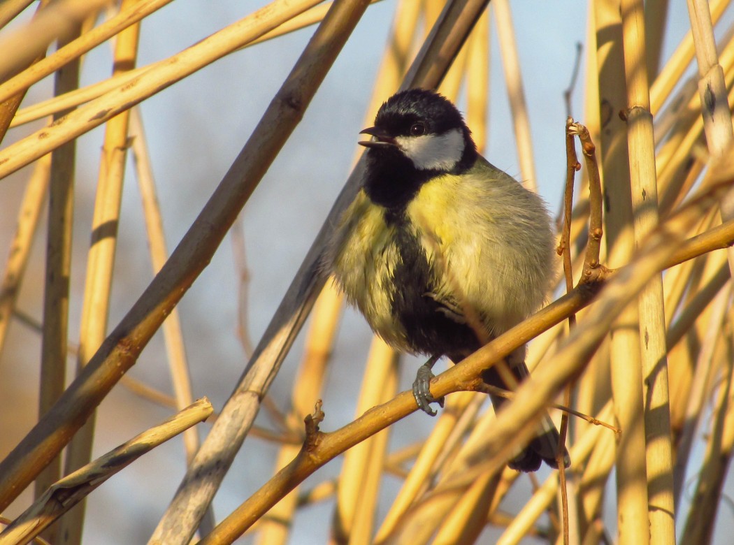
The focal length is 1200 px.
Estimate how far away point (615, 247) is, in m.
0.314
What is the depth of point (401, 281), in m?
0.365
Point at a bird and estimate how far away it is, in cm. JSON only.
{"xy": [442, 249], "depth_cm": 35.3}
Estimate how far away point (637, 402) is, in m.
0.299
